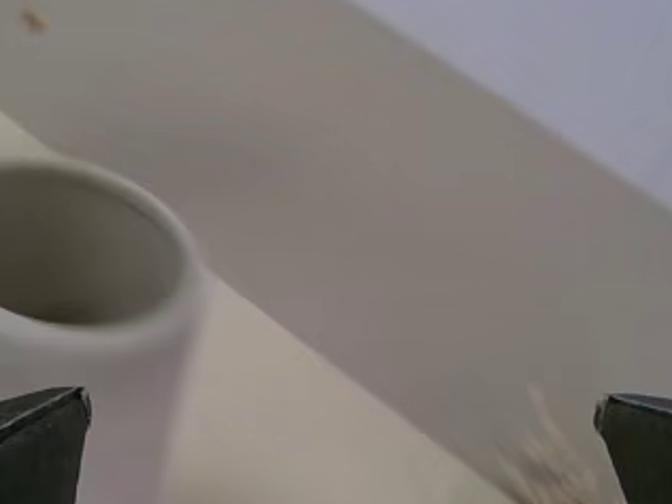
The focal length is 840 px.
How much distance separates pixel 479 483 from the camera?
0.37 m

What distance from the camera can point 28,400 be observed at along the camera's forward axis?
0.313ft

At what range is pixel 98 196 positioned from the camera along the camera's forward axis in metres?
0.19

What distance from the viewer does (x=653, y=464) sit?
9.3 cm

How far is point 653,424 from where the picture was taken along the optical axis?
93 millimetres

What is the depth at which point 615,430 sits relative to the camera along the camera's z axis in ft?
0.34
